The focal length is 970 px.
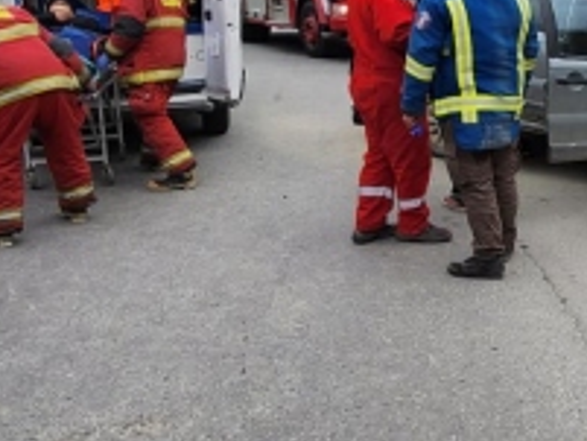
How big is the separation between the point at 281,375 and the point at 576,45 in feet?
11.8

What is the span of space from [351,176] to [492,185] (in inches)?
91.9

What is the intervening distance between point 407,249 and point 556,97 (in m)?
1.73

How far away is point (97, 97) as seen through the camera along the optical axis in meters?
7.26

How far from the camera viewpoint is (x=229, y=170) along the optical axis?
7.51 meters

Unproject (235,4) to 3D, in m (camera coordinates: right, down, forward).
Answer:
(-0.45, -1.80, 8.25)

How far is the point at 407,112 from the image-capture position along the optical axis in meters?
4.91

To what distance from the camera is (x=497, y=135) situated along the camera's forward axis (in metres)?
4.75

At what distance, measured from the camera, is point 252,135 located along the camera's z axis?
351 inches

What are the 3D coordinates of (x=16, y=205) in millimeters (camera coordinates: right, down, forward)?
(-1449, -102, 5841)

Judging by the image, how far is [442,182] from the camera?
709 cm

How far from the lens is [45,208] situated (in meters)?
6.66

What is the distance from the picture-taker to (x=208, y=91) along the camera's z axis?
812 centimetres

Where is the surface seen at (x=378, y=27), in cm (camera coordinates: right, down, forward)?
(47, -107, 539)

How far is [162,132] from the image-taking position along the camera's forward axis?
6839 mm

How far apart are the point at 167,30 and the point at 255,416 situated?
13.3 ft
